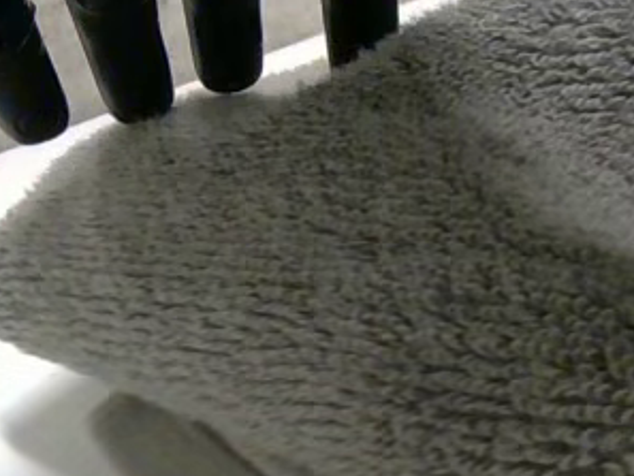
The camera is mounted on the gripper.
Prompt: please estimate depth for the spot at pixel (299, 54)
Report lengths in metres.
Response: around 0.742 m

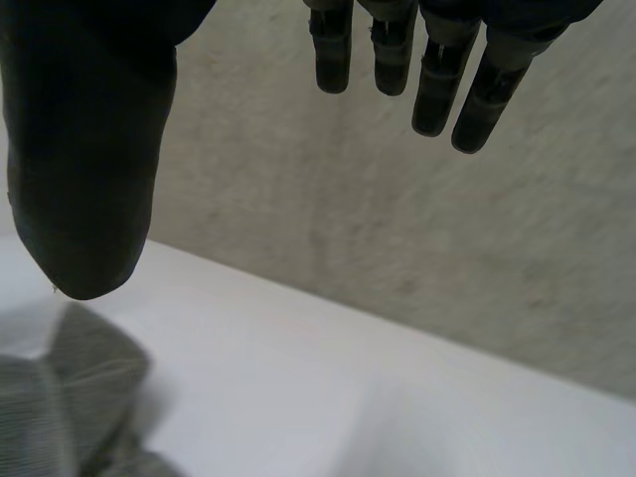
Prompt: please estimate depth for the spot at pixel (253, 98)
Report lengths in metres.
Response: around 0.744 m

